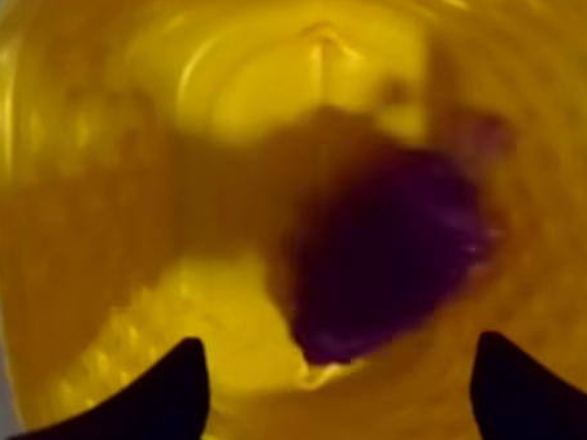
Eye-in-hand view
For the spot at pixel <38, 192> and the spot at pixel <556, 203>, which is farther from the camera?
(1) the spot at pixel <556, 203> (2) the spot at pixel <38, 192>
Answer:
(1)
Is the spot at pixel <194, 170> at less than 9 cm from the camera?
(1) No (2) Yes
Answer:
(1)
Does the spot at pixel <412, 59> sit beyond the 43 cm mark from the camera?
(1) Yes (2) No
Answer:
(2)
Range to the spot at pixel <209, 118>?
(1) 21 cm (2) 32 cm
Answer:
(1)
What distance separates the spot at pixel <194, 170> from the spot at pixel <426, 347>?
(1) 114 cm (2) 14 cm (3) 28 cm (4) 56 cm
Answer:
(2)
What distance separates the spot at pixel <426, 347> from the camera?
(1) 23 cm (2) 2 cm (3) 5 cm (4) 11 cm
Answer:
(1)
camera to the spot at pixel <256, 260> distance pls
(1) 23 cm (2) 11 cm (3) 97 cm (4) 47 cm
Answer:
(1)
